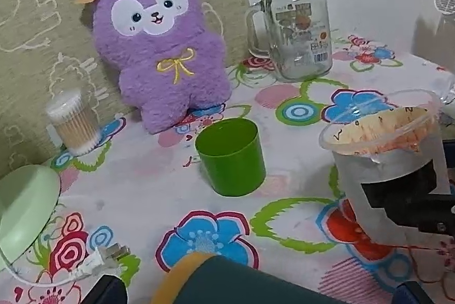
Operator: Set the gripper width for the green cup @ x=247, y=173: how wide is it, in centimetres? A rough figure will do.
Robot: ~5 cm.
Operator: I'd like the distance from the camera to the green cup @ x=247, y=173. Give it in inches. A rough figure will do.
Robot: ~10 in.
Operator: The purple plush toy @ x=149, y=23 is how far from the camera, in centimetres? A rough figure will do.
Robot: ~30 cm.
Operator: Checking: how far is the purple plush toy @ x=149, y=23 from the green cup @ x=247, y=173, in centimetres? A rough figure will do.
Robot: ~21 cm.
